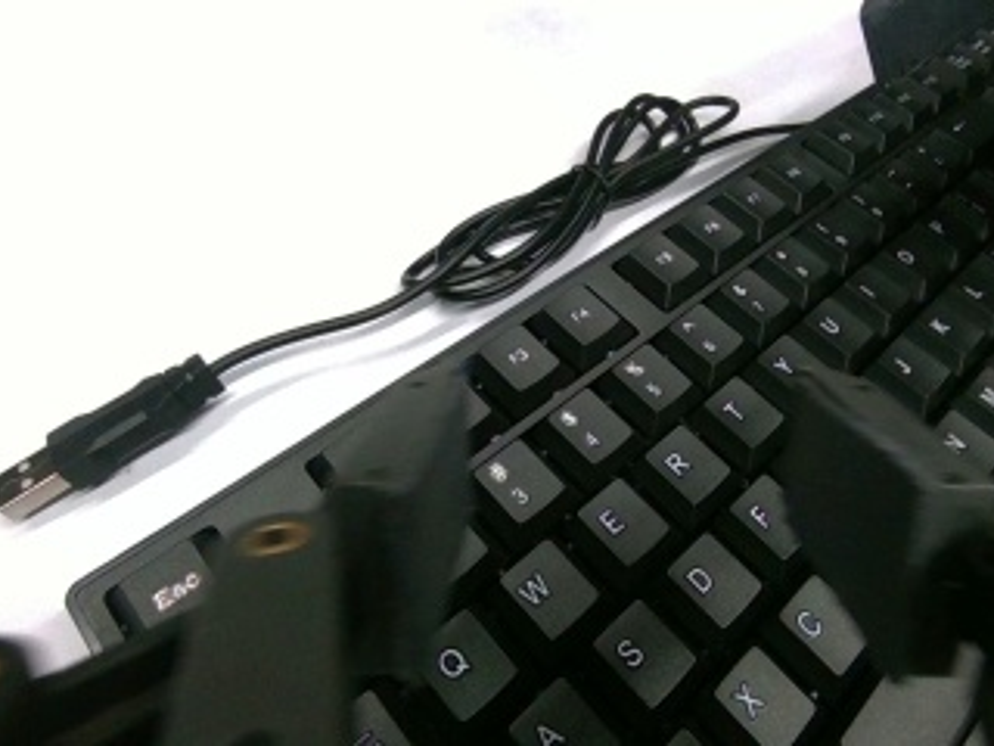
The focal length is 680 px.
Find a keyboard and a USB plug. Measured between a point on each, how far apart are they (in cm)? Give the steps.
Keyboard: pixel (883, 256), depth ≈ 18.1 cm
USB plug: pixel (107, 436), depth ≈ 13.8 cm
Difference in the image plane ≈ 18.5 cm
Depth difference = 18.1 - 13.8 = 4.3 cm
Straight-line distance = sqrt(difference in the image plane^2 + depth difference^2) = sqrt(18.5^2 + 4.3^2) = 19.0 cm
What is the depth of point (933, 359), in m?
0.16
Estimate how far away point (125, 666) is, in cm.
5.3
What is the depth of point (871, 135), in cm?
21.2
